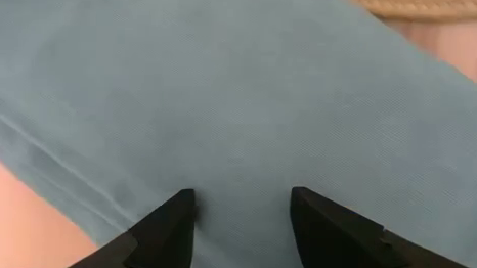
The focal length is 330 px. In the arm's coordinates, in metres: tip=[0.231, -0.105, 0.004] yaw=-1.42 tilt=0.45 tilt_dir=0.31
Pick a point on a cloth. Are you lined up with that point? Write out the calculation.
Cloth: pixel (147, 78)
Spot straight below the gripper: (243, 205)
Offset right in the picture ≈ -0.034 m
Offset up in the picture ≈ 0.045 m
Picture right, in the arm's axes = (cos(yaw), sin(yaw)) = (cos(-1.42), sin(-1.42)) = (0.150, -0.989)
Picture up, in the arm's axes = (-sin(yaw), cos(yaw)) = (0.989, 0.150)
Move = offset right × picture right + offset up × picture up = -0.034 × (0.150, -0.989) + 0.045 × (0.989, 0.150) = (0.039, 0.040) m
Target = tip + move = (0.231, -0.105) + (0.039, 0.040) = (0.270, -0.065) m
Length of the move = √(0.039² + 0.040²) = 0.056 m
Lined up (within 0.02 m)? 0.056 ≥ 0.02, so no
